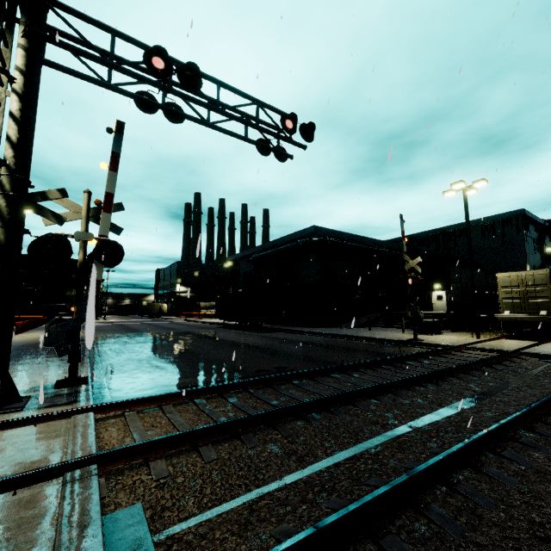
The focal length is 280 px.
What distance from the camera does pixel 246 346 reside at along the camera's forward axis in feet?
52.5

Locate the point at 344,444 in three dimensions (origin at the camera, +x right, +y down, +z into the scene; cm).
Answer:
(110, 268, 436)

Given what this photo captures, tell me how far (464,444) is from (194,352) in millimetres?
12268

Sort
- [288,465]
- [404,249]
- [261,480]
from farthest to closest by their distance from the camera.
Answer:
[404,249] > [288,465] > [261,480]

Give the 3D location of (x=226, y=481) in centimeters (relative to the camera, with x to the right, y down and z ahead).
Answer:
(-60, 254, 339)

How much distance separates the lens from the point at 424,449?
13.2 ft

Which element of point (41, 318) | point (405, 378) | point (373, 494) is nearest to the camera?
point (373, 494)

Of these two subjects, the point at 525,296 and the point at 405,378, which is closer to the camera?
the point at 405,378

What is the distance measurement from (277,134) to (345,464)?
9.31 metres

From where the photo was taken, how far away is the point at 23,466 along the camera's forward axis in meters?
3.36

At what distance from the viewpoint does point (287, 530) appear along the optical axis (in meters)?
2.47

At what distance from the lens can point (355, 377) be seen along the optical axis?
829 centimetres

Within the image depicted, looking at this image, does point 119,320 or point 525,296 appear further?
point 119,320

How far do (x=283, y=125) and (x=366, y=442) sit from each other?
9.07 meters

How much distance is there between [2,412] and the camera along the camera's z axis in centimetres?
496

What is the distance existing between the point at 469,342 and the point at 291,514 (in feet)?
54.4

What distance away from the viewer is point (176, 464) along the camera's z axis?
3.62m

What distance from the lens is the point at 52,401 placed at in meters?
5.72

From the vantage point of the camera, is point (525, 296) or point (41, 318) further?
point (41, 318)

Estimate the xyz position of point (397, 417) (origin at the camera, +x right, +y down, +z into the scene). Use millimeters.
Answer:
(2391, 2779, 5406)

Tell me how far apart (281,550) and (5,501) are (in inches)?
111

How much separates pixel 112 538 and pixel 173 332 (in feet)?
81.2

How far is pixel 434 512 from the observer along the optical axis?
2.67m
